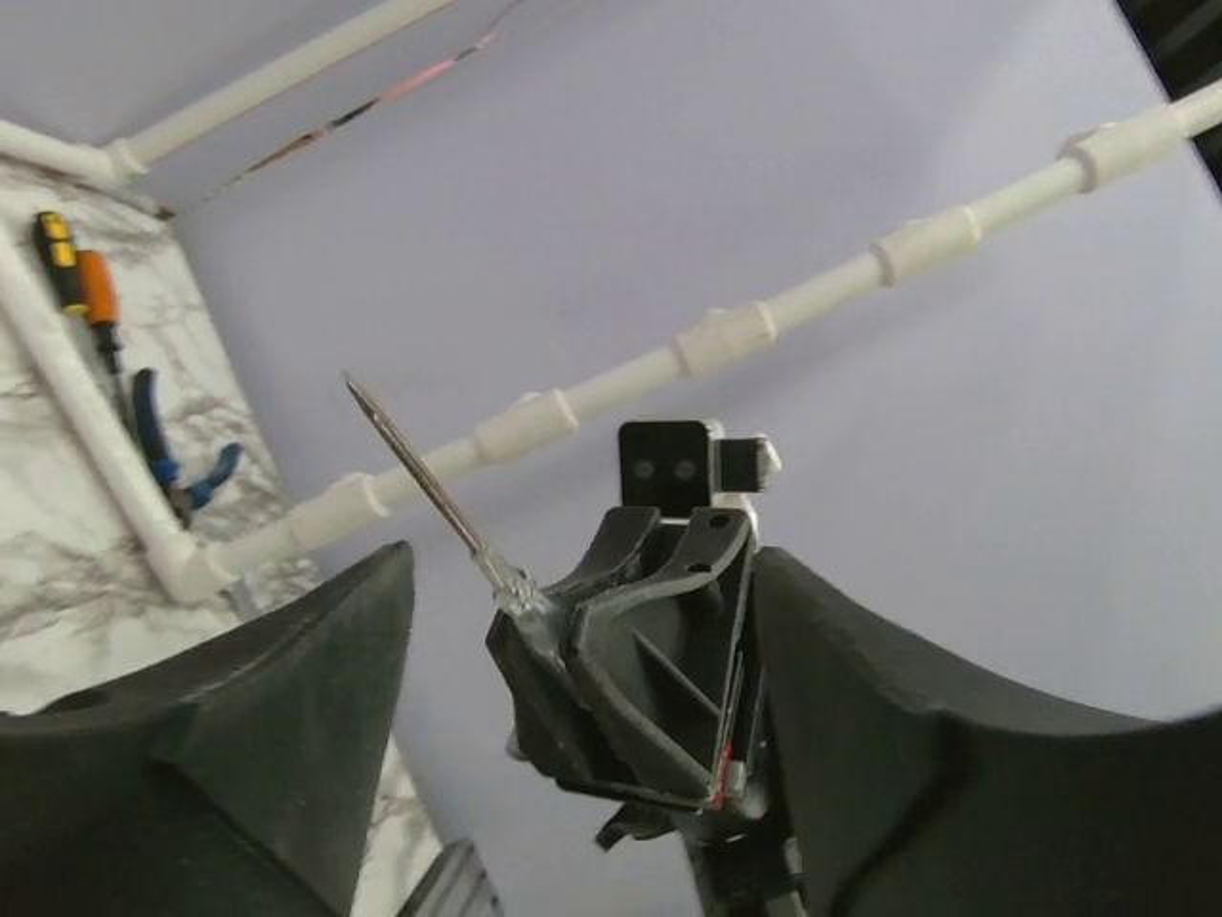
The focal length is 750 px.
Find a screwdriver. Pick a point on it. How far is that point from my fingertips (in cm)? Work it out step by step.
Where the fingertips would meet: at (583, 562), depth: about 14.9 cm
Screwdriver: at (48, 234), depth: about 56.8 cm
Ahead = object depth - fingertip depth = 56.8 - 14.9 = 41.9 cm
Right of the fingertips: about -43.0 cm
Down from the fingertips: about -19.8 cm
Distance = sqrt(ahead^2 + right^2 + down^2) = sqrt(41.9^2 + (-43.0)^2 + (-19.8)^2) = 63.2 cm
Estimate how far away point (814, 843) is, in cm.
10.0
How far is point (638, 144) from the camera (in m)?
0.78
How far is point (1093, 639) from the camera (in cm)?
72.0
